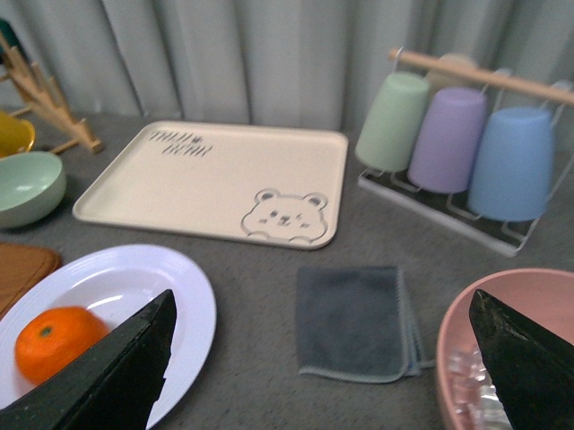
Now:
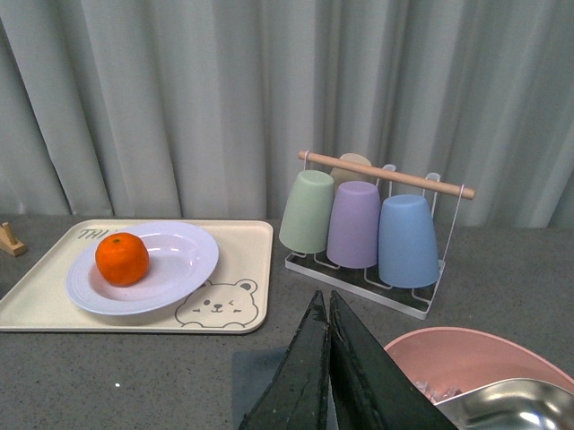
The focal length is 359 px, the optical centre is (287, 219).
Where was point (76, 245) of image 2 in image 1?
[148, 147]
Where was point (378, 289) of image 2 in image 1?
[463, 219]
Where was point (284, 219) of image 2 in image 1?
[364, 130]
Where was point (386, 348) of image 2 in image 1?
[474, 284]
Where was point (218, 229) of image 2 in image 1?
[287, 138]
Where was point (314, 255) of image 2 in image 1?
[392, 174]
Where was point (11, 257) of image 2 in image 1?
[90, 154]
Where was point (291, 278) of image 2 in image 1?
[364, 197]
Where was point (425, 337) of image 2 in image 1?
[523, 277]
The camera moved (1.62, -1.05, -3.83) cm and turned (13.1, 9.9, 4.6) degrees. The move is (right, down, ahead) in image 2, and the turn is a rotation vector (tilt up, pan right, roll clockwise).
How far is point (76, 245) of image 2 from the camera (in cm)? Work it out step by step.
Same point in image 1: (148, 147)
Lens distortion: small
Without the rotation = (148, 147) rotated by (-13.1, -9.9, -4.6) degrees = (71, 242)
Shift in x = 71 - 76 = -5 px, too small to triangulate
Depth: about 64.3 cm
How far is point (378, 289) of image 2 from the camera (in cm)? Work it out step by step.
Same point in image 1: (463, 219)
Lens distortion: small
Without the rotation = (463, 219) rotated by (-13.1, -9.9, -4.6) degrees = (397, 289)
Shift in x = 397 - 378 = 19 px
Pixels from centre = 397 - 287 = 110 px
Depth = (focal length * move right - pixels from centre * move ahead) / shift = (359 * 1.62 - 110 * (-3.83)) / 19 = (581.58 - (-421.3)) / 19 = 1002.88 / 19 = 52.8 cm
